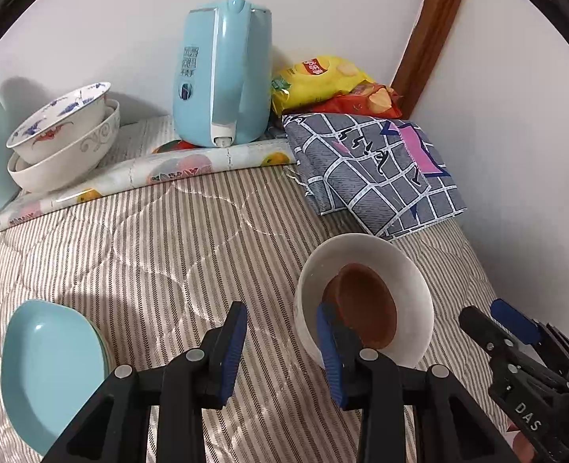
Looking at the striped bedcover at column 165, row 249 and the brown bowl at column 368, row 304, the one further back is the striped bedcover.
